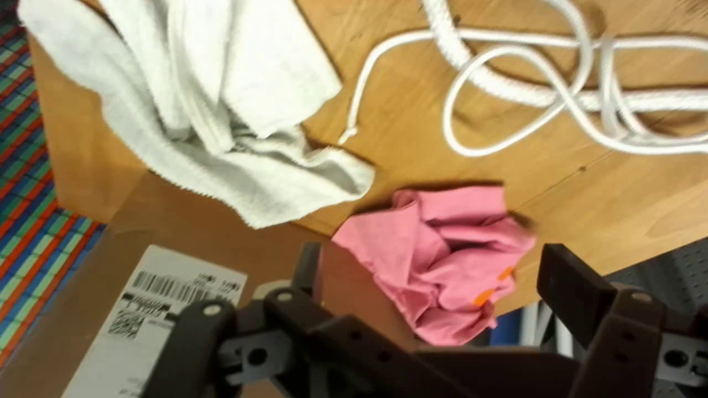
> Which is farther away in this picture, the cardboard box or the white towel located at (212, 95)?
The cardboard box.
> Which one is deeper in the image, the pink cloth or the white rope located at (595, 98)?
The pink cloth.
